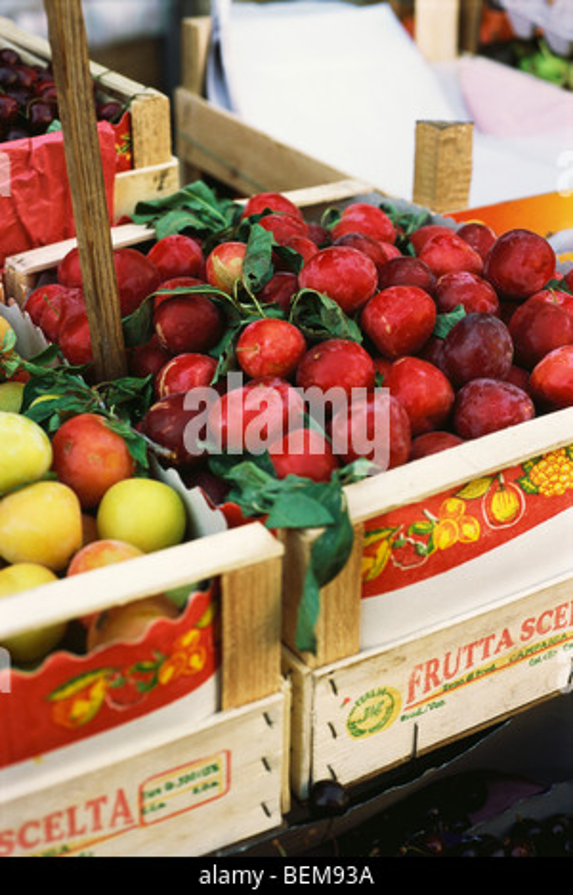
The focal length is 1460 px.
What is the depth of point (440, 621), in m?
0.84
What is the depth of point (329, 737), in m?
0.82
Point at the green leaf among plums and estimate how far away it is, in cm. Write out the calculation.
Position in the image: (190, 212)
Endpoints: (132, 216), (239, 210)
Size in the image = sqrt((239 - 132)^2 + (216 - 210)^2) = 107 px
Actual size ≈ 8.4 cm
Depth = focal length * actual size / size in the image = 1460 * 8.4 / 107 = 114.6 cm
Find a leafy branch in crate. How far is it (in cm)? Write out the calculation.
Position in the image: (298, 516)
Endpoints: (262, 455), (316, 647)
Size in the image = sqrt((316 - 262)^2 + (647 - 455)^2) = 199 px
Actual size ≈ 10.7 cm
Depth = focal length * actual size / size in the image = 1460 * 10.7 / 199 = 78.5 cm
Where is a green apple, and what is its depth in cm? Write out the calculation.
Position in the image: (142, 514)
Endpoints: (98, 508), (186, 521)
Size in the image = sqrt((186 - 98)^2 + (521 - 508)^2) = 89 px
Actual size ≈ 5.1 cm
Depth = focal length * actual size / size in the image = 1460 * 5.1 / 89 = 83.7 cm
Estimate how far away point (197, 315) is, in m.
0.93
